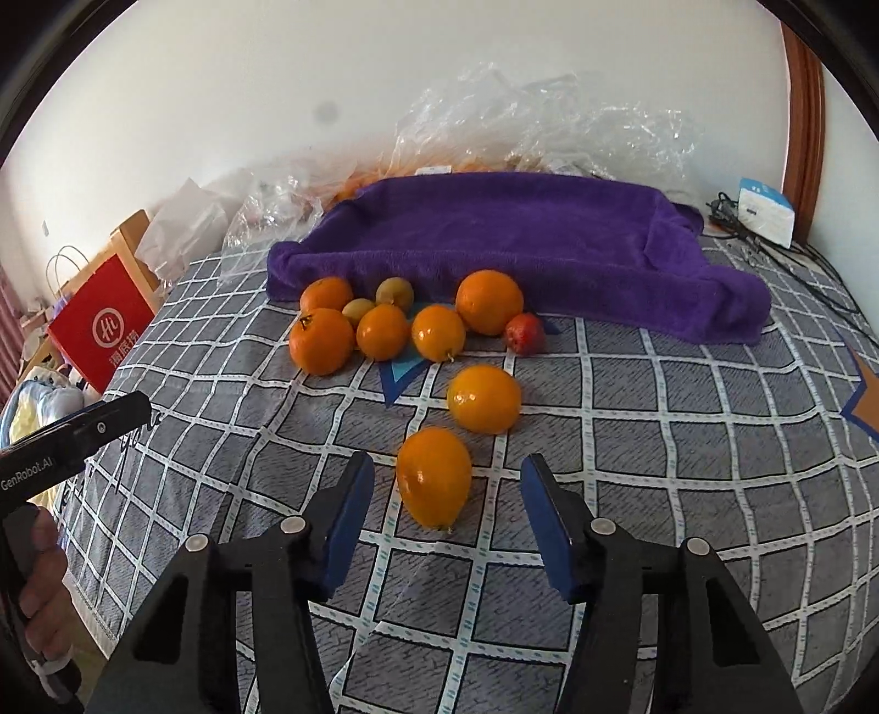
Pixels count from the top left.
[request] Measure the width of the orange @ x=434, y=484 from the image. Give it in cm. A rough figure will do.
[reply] 3 centimetres
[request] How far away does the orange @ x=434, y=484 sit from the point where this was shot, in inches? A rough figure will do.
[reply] 5 inches
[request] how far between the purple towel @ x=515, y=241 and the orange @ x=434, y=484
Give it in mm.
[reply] 224 millimetres
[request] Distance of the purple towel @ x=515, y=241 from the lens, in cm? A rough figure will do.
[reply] 27 centimetres
